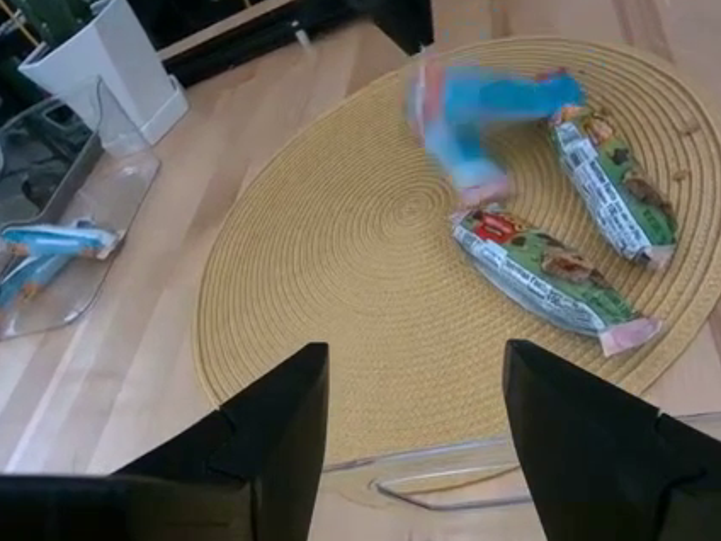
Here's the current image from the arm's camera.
camera-to-spot at pixel (x=478, y=123) distance (centimeters) = 33
depth to the spot at pixel (x=96, y=55) (centimeters) = 61
distance from camera to the spot at pixel (x=624, y=449) (centimeters) = 7
sensor-to-spot at pixel (x=492, y=375) distance (centimeters) = 28
sensor-to-spot at pixel (x=193, y=215) distance (centimeters) = 53
